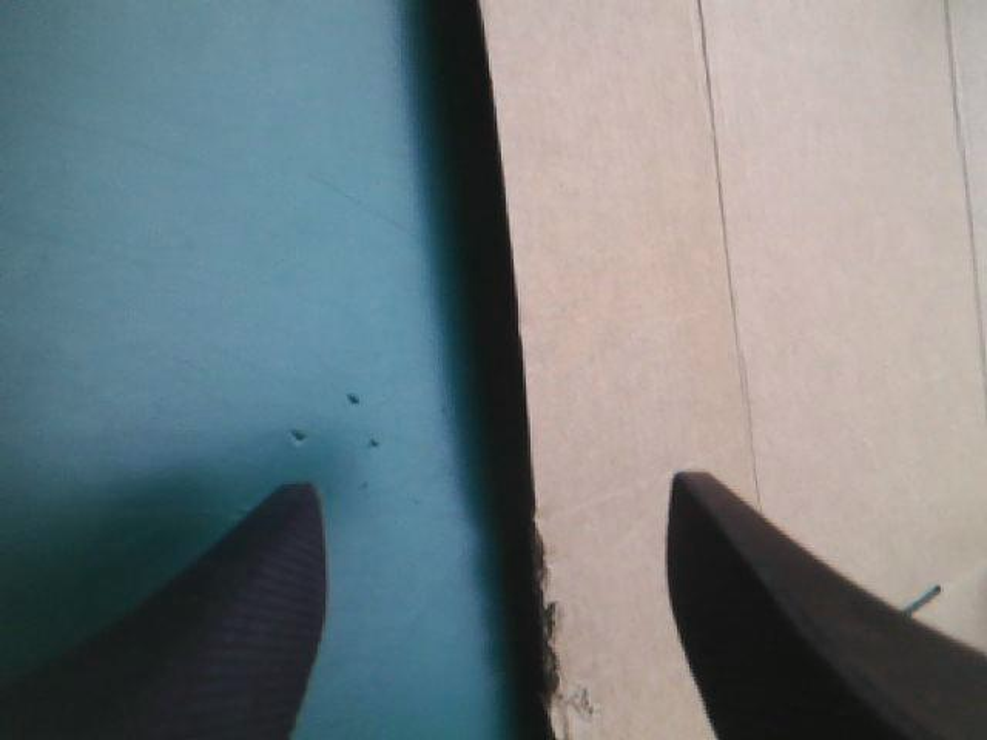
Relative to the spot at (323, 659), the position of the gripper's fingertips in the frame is higher.
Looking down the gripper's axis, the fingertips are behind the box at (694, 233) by 12.0 centimetres.
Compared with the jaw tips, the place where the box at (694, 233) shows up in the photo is higher.
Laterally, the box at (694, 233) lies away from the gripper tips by 6.1 centimetres right.
